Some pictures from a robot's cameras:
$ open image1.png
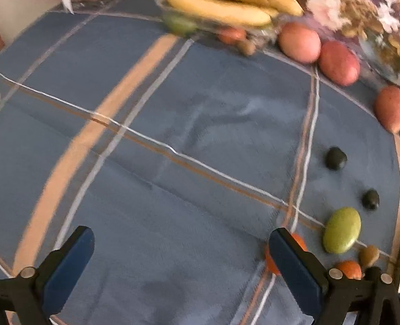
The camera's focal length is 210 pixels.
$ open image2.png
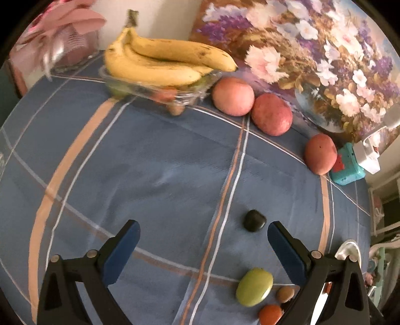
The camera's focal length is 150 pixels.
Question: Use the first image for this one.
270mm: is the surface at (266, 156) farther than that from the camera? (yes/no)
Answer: no

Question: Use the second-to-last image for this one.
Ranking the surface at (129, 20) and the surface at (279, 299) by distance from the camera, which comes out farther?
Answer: The surface at (129, 20) is further away.

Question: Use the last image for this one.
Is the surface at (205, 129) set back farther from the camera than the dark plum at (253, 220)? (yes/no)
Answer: yes

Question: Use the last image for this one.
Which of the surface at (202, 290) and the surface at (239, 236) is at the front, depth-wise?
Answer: The surface at (202, 290), it seems.

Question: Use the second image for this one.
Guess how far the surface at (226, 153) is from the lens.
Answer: Its depth is about 214mm.

